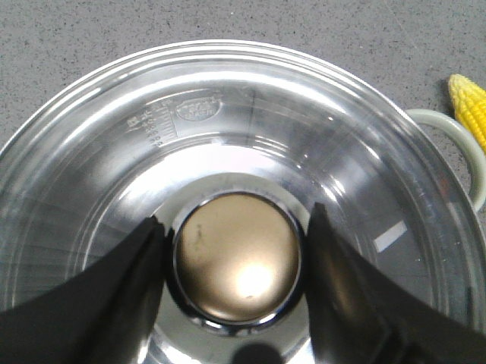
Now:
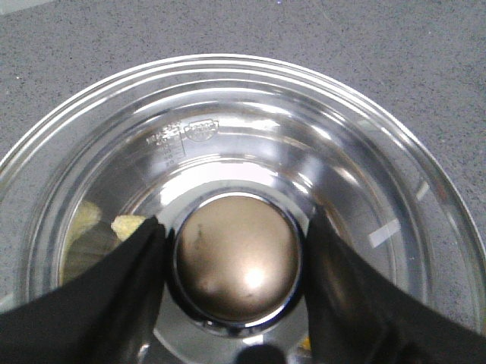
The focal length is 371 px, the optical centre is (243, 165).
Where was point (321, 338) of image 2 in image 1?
on the gripper
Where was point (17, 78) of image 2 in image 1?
out of view
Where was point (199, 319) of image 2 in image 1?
moved
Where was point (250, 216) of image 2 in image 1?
moved
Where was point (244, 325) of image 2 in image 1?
moved
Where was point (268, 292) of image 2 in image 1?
moved
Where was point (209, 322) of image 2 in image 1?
moved
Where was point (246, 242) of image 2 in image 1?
moved
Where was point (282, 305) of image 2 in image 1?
moved
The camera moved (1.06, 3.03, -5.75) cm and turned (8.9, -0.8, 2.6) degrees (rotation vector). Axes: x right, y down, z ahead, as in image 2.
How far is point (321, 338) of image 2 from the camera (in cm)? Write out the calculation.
In image 1: it moves with the camera, so can't triangulate
Depth ≈ 10.1 cm
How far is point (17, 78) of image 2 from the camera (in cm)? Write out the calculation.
In image 1: out of view, so can't triangulate
Depth ≈ 44.3 cm
